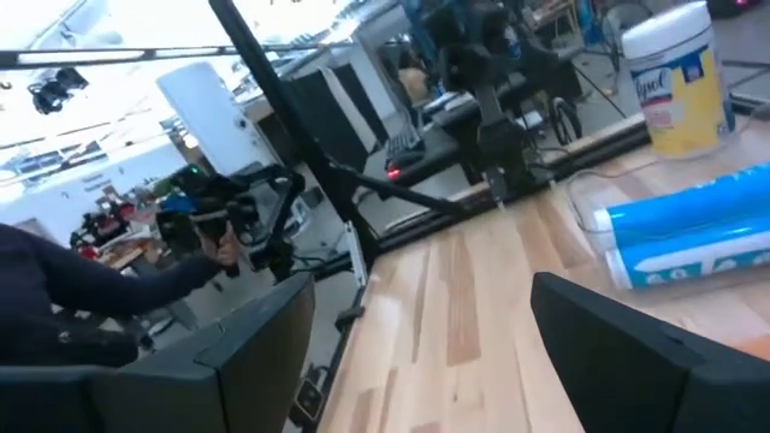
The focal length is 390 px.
the blue-and-white silicone tube at (723, 247) side relative to gripper (left/right):
right
the blue-and-white silicone tube at (723, 247) z distance from camera:
0.380 metres
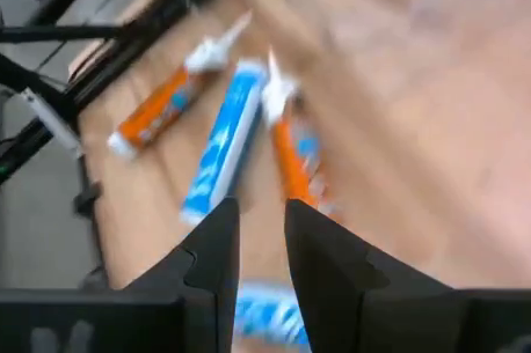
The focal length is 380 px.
the blue-and-white silicone tube at (208, 191) side relative to gripper (left/right):
left
the blue-and-white silicone tube at (208, 191) z distance from camera:
0.427 metres
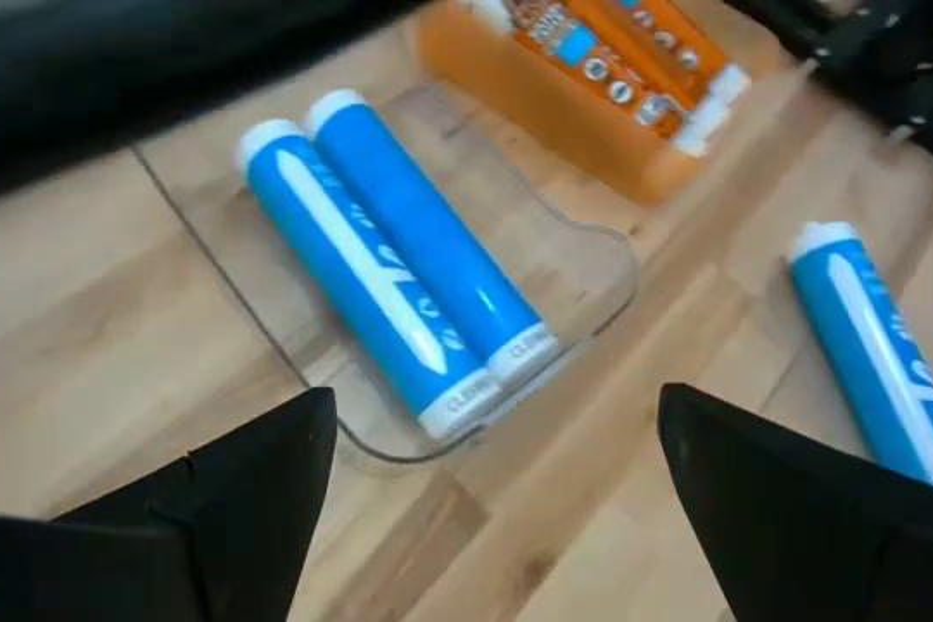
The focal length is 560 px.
the blue-and-white silicone tube at (918, 443) side relative to gripper (left/right):
right
the blue-and-white silicone tube at (918, 443) z distance from camera:
0.354 metres
